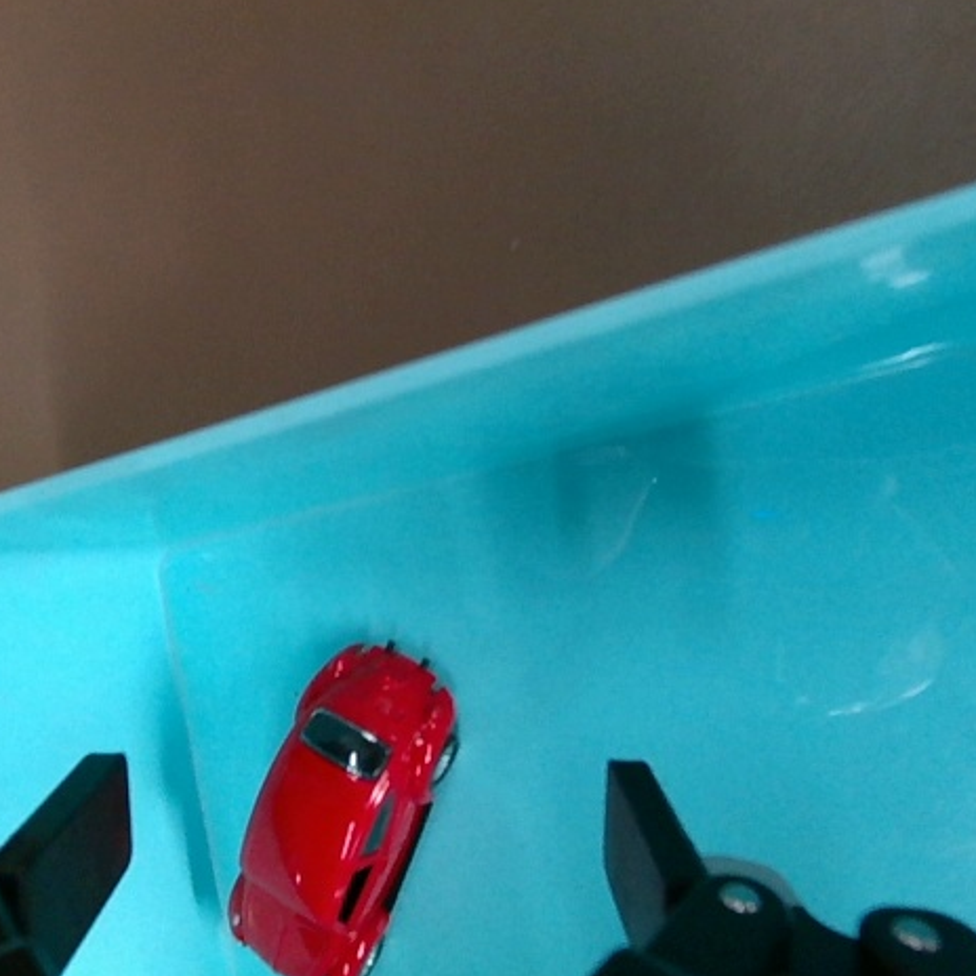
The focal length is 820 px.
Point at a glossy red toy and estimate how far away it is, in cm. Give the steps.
Pixel: (346, 798)
Opposite edges: (265, 782), (417, 840)
Span in the image = √((417 - 265)² + (840 - 782)²) = 163 px
Actual span ≈ 4.9 cm
Distance from the camera = focal length · actual span / span in the image = 820 · 4.9 / 163 = 24.7 cm
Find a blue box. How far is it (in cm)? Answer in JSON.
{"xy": [743, 524], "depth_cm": 22.2}
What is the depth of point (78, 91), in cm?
30.4
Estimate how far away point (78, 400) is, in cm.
30.6
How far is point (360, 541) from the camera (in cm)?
26.6
